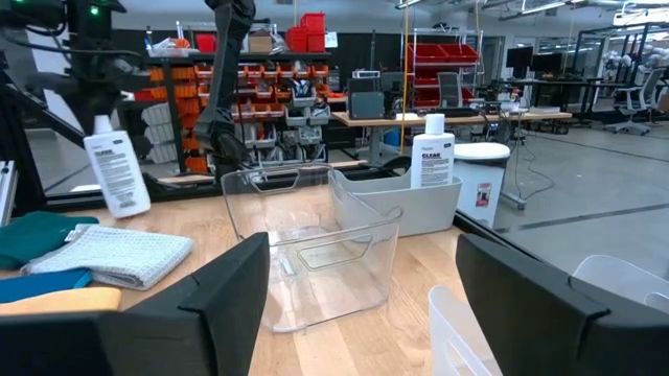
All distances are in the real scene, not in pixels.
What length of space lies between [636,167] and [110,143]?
15.963 feet

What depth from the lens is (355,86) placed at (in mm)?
2452

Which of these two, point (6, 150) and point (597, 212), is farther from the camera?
point (597, 212)

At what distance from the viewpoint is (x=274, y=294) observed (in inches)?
14.87

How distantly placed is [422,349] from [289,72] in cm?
269.1

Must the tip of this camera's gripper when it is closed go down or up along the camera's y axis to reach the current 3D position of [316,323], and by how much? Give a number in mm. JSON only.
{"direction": "down", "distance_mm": 122}

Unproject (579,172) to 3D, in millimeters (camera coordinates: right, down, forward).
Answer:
(2614, -177, 3588)

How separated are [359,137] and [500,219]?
142.9 cm

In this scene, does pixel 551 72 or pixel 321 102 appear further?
pixel 551 72

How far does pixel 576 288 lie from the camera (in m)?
0.07

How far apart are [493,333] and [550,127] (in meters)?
5.97

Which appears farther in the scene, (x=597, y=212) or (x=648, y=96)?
(x=648, y=96)

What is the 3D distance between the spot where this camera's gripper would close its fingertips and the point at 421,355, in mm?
252

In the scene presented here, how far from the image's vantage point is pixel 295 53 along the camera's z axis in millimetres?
2627

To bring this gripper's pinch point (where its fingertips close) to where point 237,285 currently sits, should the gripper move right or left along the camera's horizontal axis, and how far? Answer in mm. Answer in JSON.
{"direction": "left", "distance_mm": 33}

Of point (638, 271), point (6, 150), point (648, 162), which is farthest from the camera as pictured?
point (648, 162)

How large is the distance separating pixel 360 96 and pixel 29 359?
2.50 meters

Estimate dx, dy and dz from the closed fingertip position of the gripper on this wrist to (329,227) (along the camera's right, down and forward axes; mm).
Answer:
(-21, 45, 456)

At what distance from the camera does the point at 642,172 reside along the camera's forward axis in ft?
11.55

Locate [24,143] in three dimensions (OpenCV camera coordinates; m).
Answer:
(-0.582, -0.086, 0.625)

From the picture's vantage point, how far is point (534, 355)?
7.3 centimetres

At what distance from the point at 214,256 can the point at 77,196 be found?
0.45 m

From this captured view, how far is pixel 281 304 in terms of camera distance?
14.76 inches

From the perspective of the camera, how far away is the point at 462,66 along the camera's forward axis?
3.63 meters

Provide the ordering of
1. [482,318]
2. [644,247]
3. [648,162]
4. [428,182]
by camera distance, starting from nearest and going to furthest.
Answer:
[482,318]
[428,182]
[644,247]
[648,162]

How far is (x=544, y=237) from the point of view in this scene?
7.616 feet

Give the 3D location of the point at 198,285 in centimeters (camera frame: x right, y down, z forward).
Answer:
(-2.8, 2.0, 6.8)
